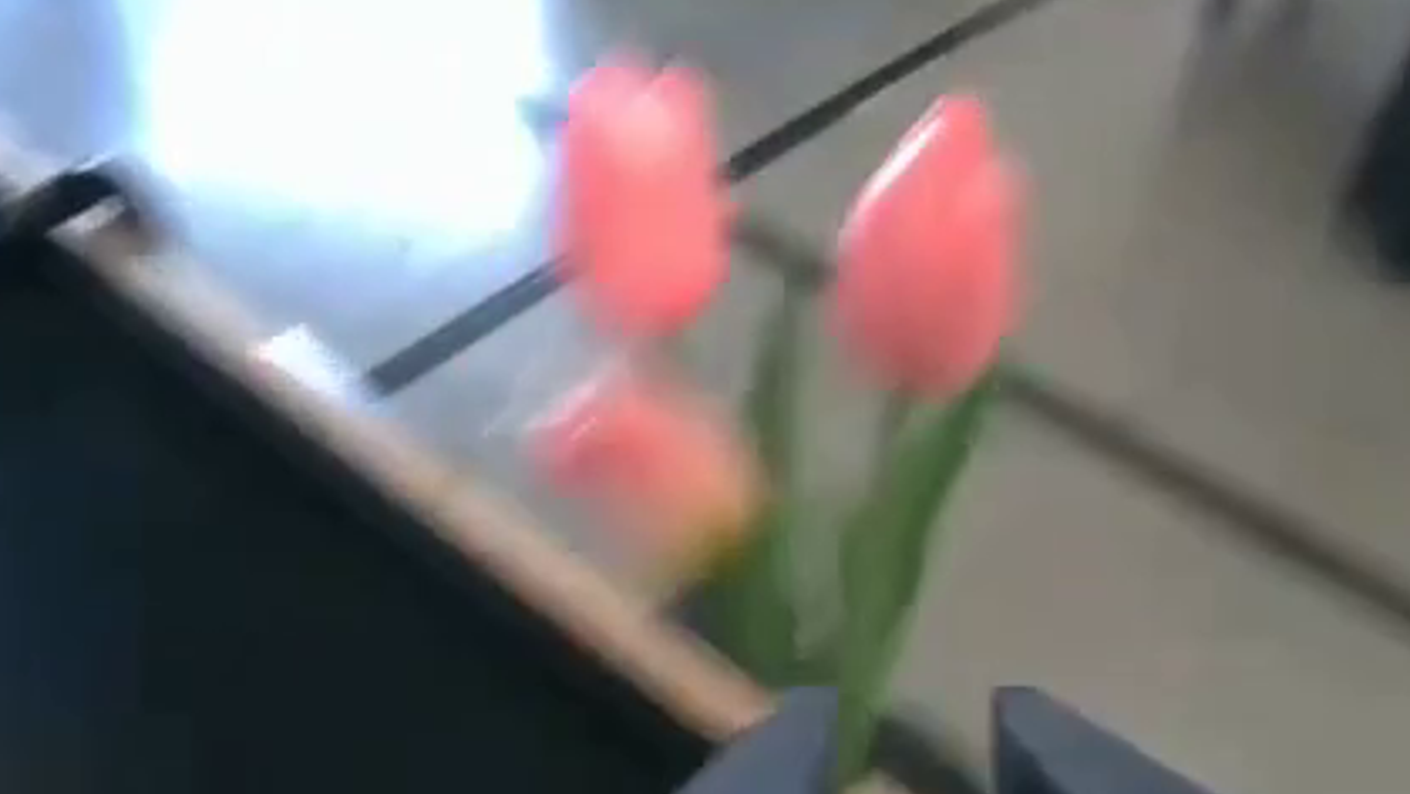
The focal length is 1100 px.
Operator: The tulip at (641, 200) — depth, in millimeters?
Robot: Somewhere near 198 millimeters.
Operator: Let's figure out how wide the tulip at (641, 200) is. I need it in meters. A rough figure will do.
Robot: I'd say 0.03 meters.
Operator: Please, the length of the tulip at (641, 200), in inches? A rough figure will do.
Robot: 2 inches end to end.
